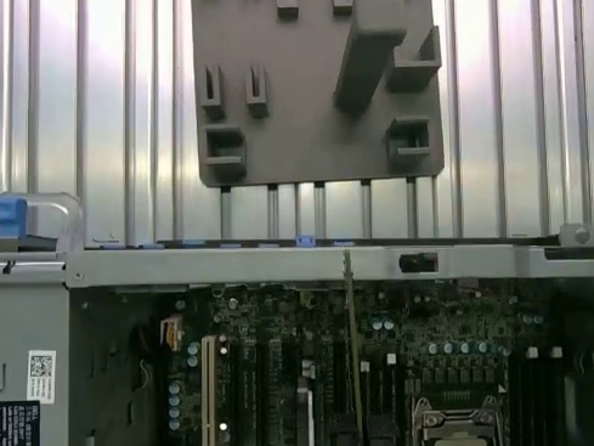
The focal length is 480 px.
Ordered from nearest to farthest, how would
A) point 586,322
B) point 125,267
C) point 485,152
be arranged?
1. point 125,267
2. point 586,322
3. point 485,152

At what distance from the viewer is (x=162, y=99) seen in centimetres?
42.3

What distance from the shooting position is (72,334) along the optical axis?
0.799 feet

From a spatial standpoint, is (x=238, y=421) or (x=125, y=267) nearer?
(x=125, y=267)

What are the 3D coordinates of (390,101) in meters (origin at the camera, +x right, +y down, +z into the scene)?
(0.080, -0.104, 0.414)

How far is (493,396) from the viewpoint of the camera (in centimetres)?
37.4

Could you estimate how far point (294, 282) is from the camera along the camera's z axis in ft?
0.859

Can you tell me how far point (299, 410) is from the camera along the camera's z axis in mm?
365

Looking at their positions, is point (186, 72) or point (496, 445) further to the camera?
point (186, 72)

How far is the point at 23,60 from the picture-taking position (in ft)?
1.398

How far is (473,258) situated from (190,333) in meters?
0.235

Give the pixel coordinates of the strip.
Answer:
(352, 343)

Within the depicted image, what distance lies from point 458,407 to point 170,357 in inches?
9.20

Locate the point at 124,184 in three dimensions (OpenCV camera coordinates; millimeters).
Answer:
(-144, -32, 416)

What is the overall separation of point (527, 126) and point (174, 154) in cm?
31.0

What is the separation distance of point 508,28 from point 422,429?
358 millimetres

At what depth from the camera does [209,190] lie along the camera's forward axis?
415mm

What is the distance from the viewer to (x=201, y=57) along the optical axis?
1.372ft
